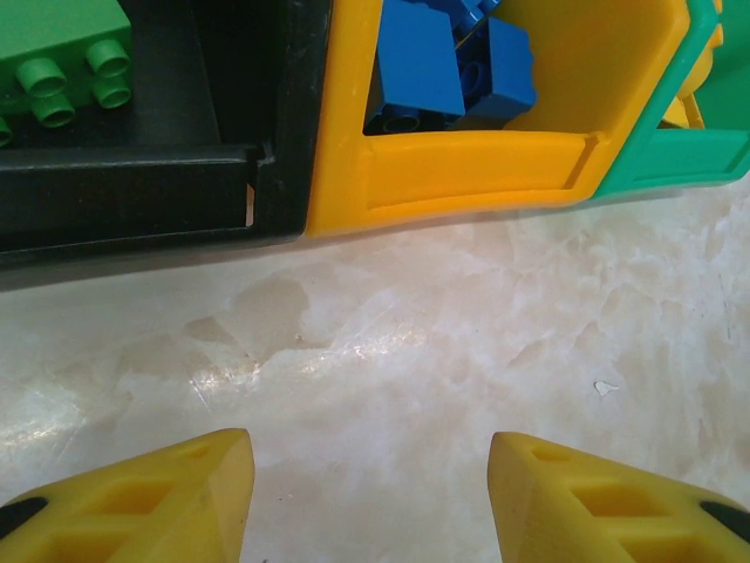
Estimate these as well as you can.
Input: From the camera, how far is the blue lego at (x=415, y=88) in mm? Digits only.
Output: 146
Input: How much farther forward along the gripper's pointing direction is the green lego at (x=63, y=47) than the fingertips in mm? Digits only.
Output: 50
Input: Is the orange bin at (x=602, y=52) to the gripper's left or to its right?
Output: right
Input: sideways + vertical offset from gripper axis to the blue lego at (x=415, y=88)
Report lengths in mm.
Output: right 14 and up 64
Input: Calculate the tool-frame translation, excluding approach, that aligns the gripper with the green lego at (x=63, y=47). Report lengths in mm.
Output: left 72 and up 75
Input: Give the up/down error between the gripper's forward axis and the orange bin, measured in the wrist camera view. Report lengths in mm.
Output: up 75
